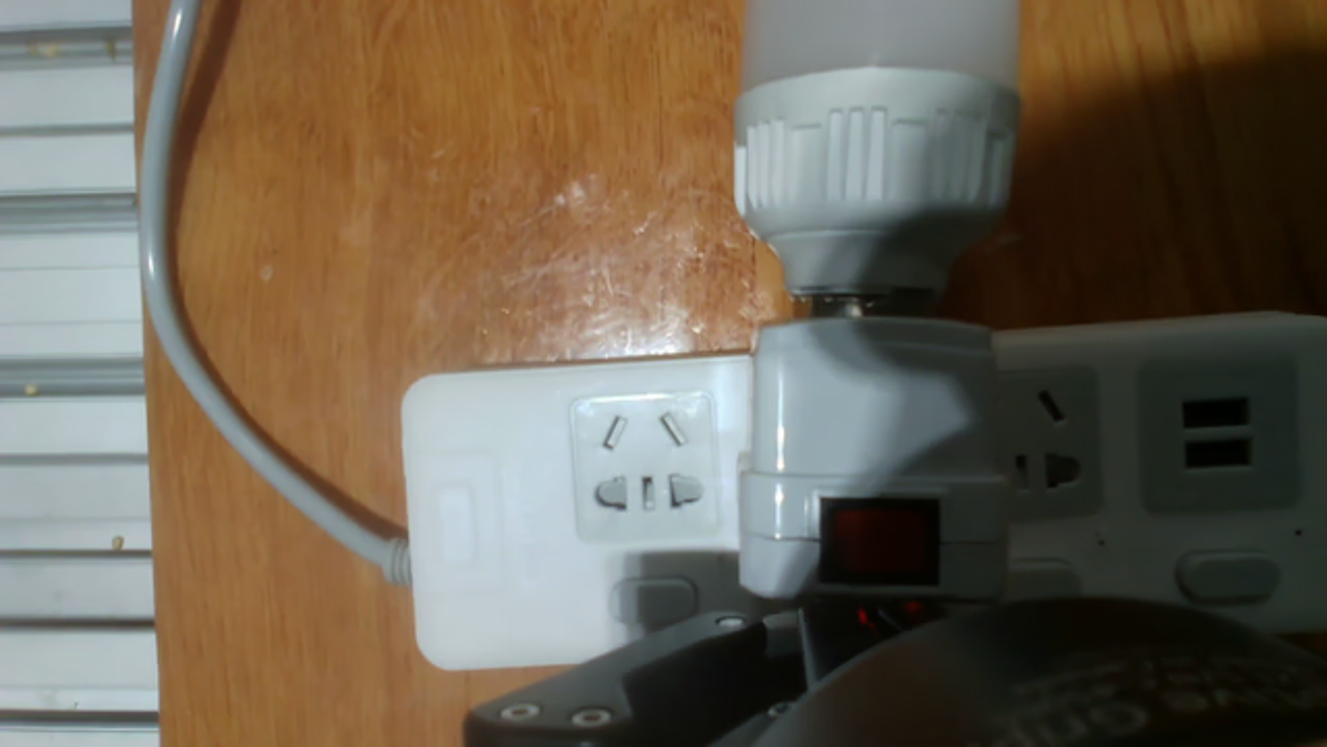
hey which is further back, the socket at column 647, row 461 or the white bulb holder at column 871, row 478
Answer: socket
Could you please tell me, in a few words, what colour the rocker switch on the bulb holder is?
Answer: Dark red
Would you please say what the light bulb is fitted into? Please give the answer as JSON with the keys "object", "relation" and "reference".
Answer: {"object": "light bulb", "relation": "in", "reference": "white bulb holder"}
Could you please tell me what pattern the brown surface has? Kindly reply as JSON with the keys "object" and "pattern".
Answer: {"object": "brown surface", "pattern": "wood grain"}
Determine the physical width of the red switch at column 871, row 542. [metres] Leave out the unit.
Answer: 0.018
